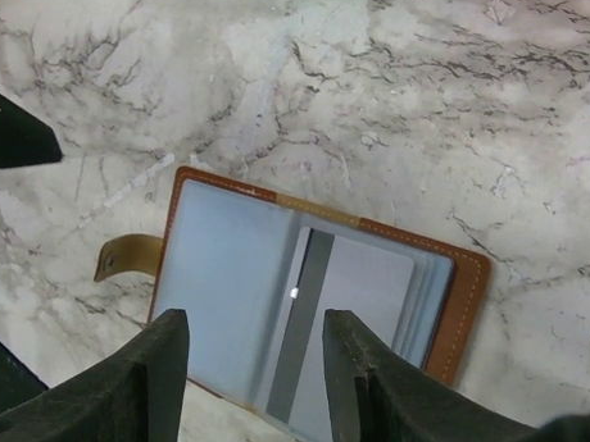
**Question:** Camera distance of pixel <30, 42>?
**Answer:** 388 mm, roughly.

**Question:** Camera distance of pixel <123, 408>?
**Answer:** 82 mm, roughly.

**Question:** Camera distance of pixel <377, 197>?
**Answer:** 238 mm, roughly.

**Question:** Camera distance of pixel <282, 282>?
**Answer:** 246 mm, roughly.

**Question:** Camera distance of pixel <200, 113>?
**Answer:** 296 mm, roughly.

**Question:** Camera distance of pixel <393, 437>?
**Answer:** 66 mm, roughly.

